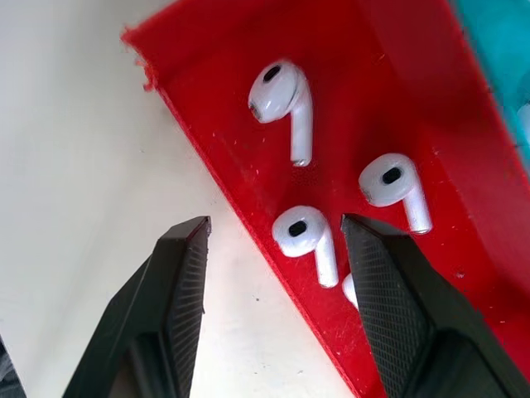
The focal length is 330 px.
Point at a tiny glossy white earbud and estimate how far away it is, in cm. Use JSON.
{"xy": [389, 180], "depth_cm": 10.8}
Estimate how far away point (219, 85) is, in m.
0.115
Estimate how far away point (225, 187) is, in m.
0.121
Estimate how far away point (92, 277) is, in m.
0.136
